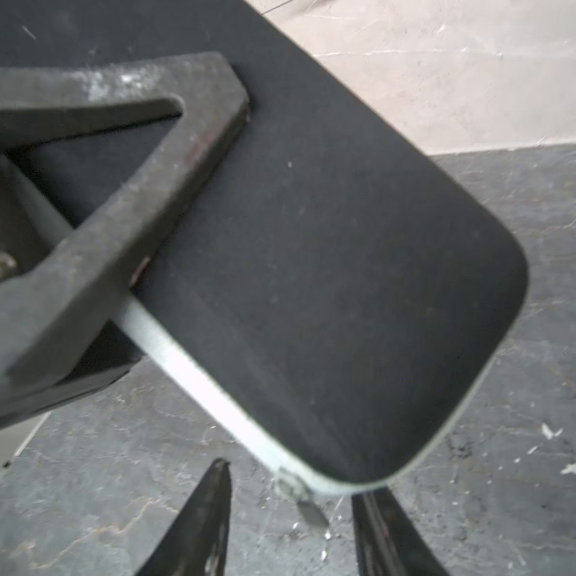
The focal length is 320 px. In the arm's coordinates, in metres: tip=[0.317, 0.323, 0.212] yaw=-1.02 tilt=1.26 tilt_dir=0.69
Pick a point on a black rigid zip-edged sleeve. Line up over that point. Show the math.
Black rigid zip-edged sleeve: pixel (324, 249)
Going straight down, the gripper lands at: (407, 561)
Error right in the image: about 0.027 m (as if seen from straight overhead; perspective puts the point's pixel left of the landing spot)
Error up in the image: about 0.033 m
Image right, in the arm's axes = (cos(yaw), sin(yaw)) = (cos(-1.02), sin(-1.02)) = (0.523, -0.852)
Image up, in the arm's axes = (-sin(yaw), cos(yaw)) = (0.852, 0.523)
Move = error right * image right + error up * image up = 0.027 * (0.523, -0.852) + 0.033 * (0.852, 0.523) = (0.042, -0.006) m
New position = tip + move = (0.317, 0.323) + (0.042, -0.006) = (0.359, 0.317) m
Length of the move = sqrt(0.042^2 + (-0.006)^2) = 0.042 m
Lined up to begin with (within 0.02 m)? 0.042 >= 0.02, so no
